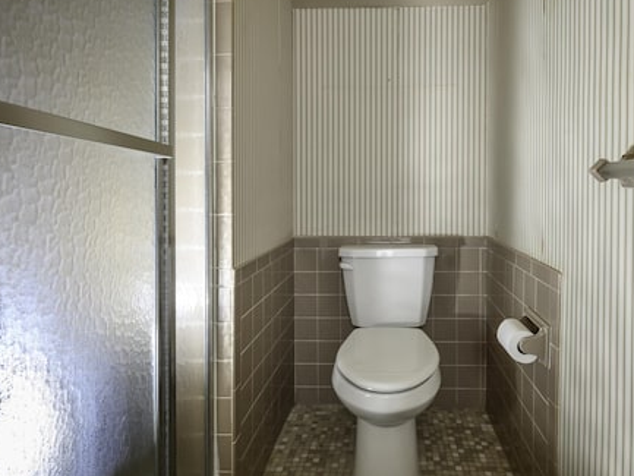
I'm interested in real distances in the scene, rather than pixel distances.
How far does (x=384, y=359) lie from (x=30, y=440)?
1398mm

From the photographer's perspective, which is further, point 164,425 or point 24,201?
point 164,425

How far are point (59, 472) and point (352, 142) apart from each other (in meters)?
2.28

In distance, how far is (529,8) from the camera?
2.11m

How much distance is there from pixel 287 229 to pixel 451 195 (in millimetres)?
850

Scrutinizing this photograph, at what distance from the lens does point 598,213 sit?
4.65ft

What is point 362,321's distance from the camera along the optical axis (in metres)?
2.86

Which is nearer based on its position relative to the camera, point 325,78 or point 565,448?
point 565,448

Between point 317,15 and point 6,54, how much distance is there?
7.69 feet

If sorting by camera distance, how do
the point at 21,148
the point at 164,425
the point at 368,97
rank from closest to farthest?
the point at 21,148, the point at 164,425, the point at 368,97

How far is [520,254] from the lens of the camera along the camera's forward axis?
2.23 m

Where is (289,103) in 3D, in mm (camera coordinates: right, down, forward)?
(-134, -660, 2991)

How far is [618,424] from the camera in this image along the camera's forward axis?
1278 millimetres

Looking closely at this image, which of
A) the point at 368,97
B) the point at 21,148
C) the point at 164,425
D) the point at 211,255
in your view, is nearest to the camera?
the point at 21,148

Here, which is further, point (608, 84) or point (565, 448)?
point (565, 448)

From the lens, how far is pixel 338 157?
10.1 ft

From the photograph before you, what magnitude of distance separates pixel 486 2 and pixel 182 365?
91.5 inches

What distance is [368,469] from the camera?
2131mm

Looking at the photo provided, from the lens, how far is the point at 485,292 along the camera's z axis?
3.05 meters

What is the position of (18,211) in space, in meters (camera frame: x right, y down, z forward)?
(-0.46, -0.04, 0.96)

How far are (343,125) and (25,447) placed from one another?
2.36 meters

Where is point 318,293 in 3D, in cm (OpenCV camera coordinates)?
(1, 29, 312)

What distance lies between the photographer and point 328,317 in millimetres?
3115
